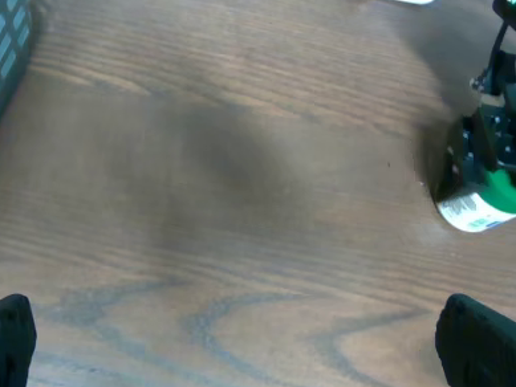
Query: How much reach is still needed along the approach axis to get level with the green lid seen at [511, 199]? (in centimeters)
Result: 23.4cm.
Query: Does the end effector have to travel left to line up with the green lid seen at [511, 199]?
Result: Nope.
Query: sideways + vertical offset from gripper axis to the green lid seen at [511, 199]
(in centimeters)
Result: 22.9cm right, then 10.8cm down.
